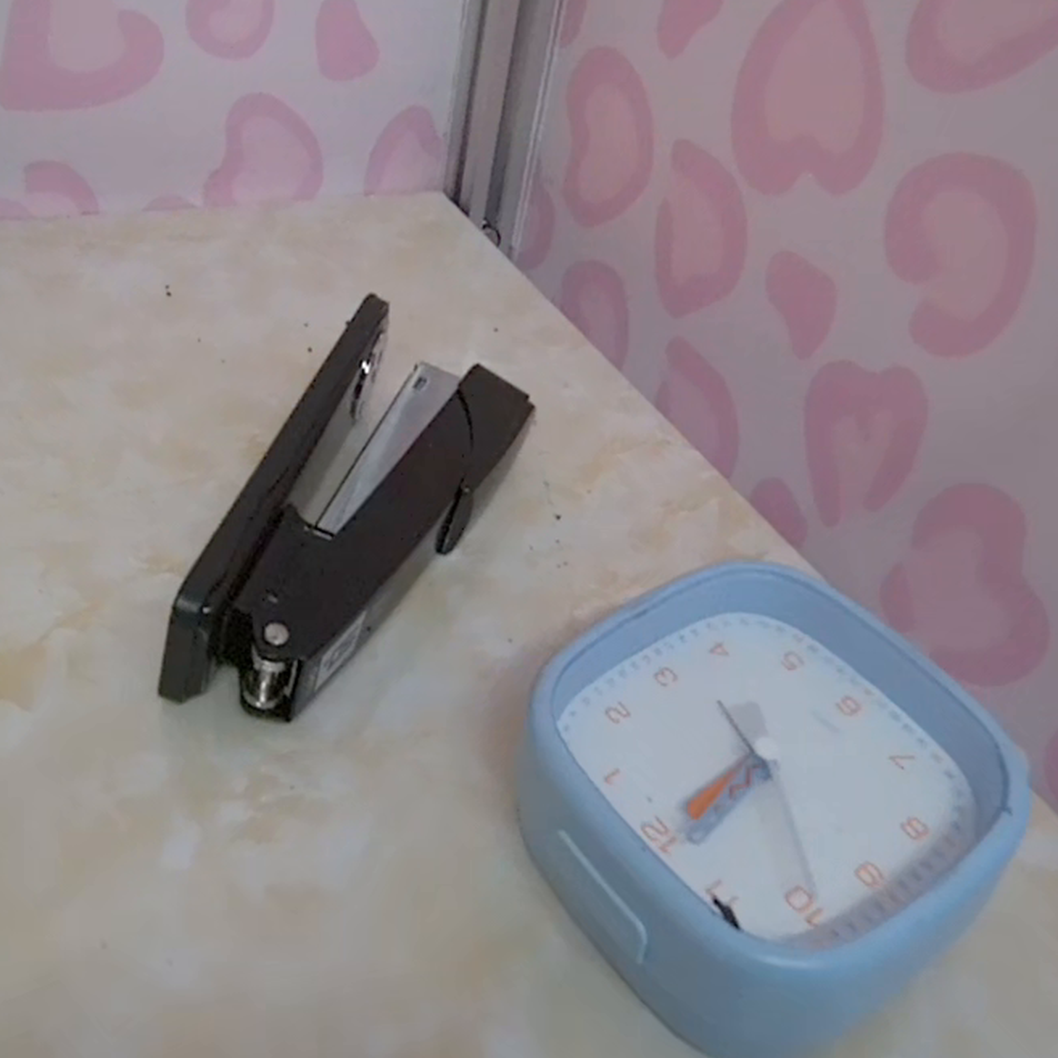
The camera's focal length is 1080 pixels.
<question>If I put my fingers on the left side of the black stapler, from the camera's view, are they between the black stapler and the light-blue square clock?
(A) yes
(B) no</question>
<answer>(B)</answer>
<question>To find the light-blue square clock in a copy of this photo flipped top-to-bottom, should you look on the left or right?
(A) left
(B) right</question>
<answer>(B)</answer>
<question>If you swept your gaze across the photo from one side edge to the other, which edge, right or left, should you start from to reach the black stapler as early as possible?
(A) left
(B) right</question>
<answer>(A)</answer>
